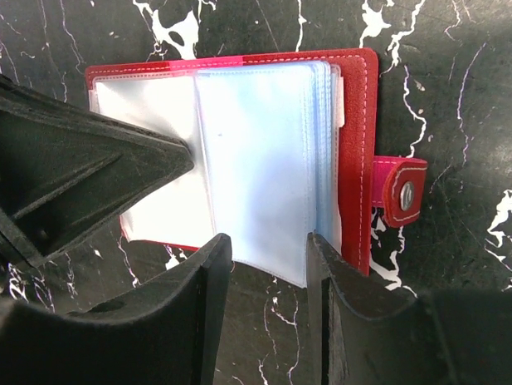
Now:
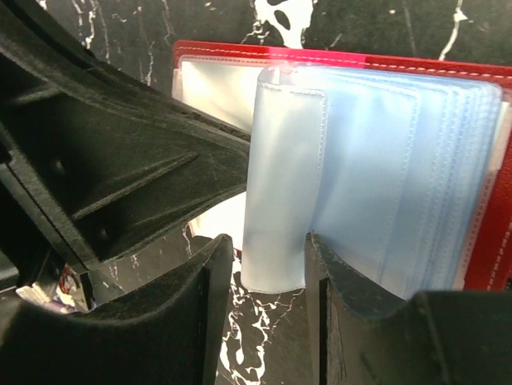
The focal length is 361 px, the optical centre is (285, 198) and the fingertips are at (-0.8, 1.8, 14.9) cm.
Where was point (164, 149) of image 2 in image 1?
[90, 152]
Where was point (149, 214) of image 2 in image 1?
[83, 213]
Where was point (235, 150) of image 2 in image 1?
[153, 148]
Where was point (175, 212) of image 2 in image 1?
[107, 208]
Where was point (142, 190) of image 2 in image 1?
[74, 190]
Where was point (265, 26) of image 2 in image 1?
[163, 45]
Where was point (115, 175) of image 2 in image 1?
[47, 180]
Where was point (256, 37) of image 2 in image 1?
[158, 55]
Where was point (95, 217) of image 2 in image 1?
[33, 218]
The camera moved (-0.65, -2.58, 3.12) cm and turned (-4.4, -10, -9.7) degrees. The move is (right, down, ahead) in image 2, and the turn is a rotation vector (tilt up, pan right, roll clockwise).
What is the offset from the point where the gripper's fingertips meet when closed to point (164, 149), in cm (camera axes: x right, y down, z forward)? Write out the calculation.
Match in image 1: (90, 152)
Lens distortion: small
Corrected for the turn = (90, 152) rotated by (4.4, 10, 9.7) degrees = (174, 102)
Shift in y = 102 - 149 = -47 px
Pixels from centre = 102 - 198 = -96 px
Depth = (focal length * move down - pixels from centre * move ahead) / shift = (361 * (-2.58) - (-96) * 3.12) / (-47) = (-931.38 - (-299.52)) / (-47) = -631.86 / (-47) = 13.4 cm
Right of the camera = (x - centre x) * depth / focal length = (164 - 285) * 13.4 / 361 = -4.5 cm
Down from the camera = (y - centre y) * depth / focal length = (149 - 198) * 13.4 / 361 = -1.8 cm
From the fingertips = (right, down, depth) - fingertips = (-4.5, -1.8, 13.4) - (-0.8, 1.8, 14.9) = (-3.7, -3.6, -1.5) cm
Between the fingers? no
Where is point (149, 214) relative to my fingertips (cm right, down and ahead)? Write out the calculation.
Match in image 1: (83, 213)
Lens distortion: small
Corrected for the turn = (83, 213) rotated by (4.4, 10, 9.7) degrees = (161, 159)
Shift in y = 159 - 214 = -55 px
Pixels from centre = 159 - 198 = -39 px
Depth = (focal length * move down - pixels from centre * move ahead) / shift = (361 * (-2.58) - (-39) * 3.12) / (-55) = (-931.38 - (-121.68)) / (-55) = -809.7 / (-55) = 14.7 cm
Right of the camera = (x - centre x) * depth / focal length = (149 - 285) * 14.7 / 361 = -5.5 cm
Down from the camera = (y - centre y) * depth / focal length = (214 - 198) * 14.7 / 361 = 0.7 cm
From the fingertips = (right, down, depth) - fingertips = (-5.5, 0.7, 14.7) - (-0.8, 1.8, 14.9) = (-4.7, -1.1, -0.2) cm
Between the fingers? maybe
